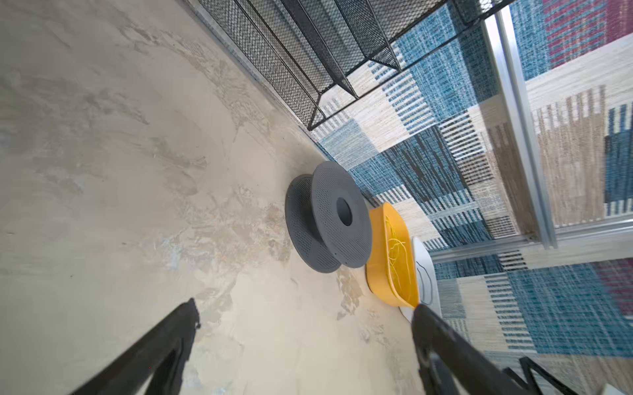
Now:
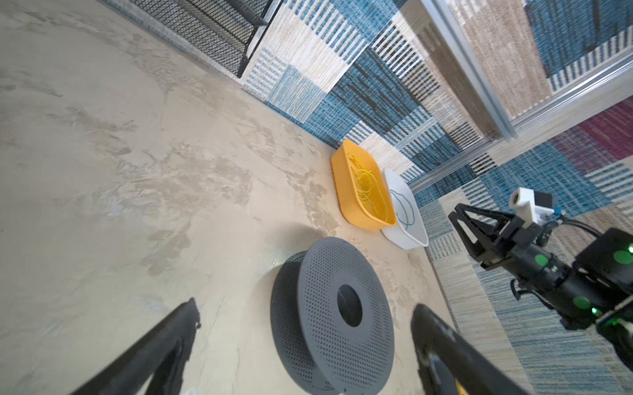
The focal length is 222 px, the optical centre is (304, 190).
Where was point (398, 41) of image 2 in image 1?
[466, 129]
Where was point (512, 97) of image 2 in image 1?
[562, 208]
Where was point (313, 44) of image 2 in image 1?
[382, 108]
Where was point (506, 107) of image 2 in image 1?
[553, 215]
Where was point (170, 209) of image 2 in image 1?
[220, 263]
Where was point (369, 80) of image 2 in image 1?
[425, 153]
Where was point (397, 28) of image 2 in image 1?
[470, 117]
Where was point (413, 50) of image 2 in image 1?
[478, 141]
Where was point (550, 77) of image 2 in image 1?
[608, 203]
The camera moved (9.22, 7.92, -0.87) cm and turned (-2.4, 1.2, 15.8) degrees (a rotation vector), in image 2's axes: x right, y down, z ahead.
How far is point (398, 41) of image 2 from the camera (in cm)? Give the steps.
In image 1: (466, 129)
Lens distortion: small, but non-square pixels can throw off triangulation
Depth by eye ≈ 52.7 cm
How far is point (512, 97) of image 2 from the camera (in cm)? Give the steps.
In image 1: (562, 208)
Lens distortion: small
With the camera's turn undone = (562, 208) rotated by (2.4, -1.2, -15.8) degrees = (546, 130)
Disparity in x = 546 - 512 = 34 px
Pixels from centre = 546 - 304 = 242 px
Depth = (focal length × move right - pixels from centre × move ahead) / disparity = (222 × 9.22 - 242 × (-0.87)) / 34 = (2046.84 - (-210.54)) / 34 = 2257.38 / 34 = 66.4 cm
